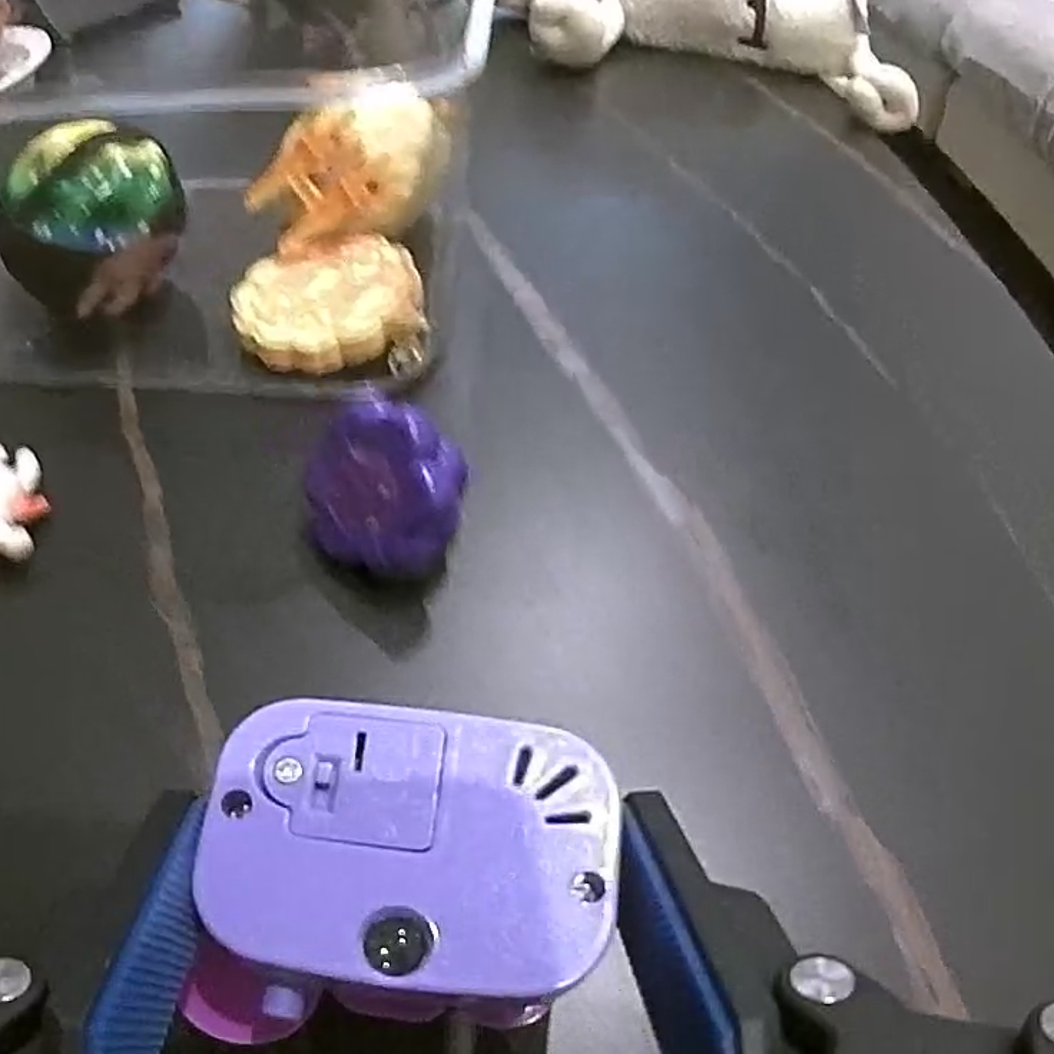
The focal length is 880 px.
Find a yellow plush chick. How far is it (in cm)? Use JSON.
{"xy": [360, 165], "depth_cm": 24.5}
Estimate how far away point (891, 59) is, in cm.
109.6
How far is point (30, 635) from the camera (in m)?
0.195
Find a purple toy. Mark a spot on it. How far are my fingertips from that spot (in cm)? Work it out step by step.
Where the fingertips would meet: at (418, 814), depth ≈ 12.9 cm
Purple toy: at (383, 470), depth ≈ 18.8 cm
Forward = object depth - fingertip depth = 18.8 - 12.9 = 5.9 cm
Right of the fingertips ≈ -0.7 cm
Down from the fingertips ≈ -5.8 cm
Distance = √(forward² + right² + down²) = √(5.9² + (-0.7)² + (-5.8)²) = 8.3 cm
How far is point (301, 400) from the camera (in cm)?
24.6
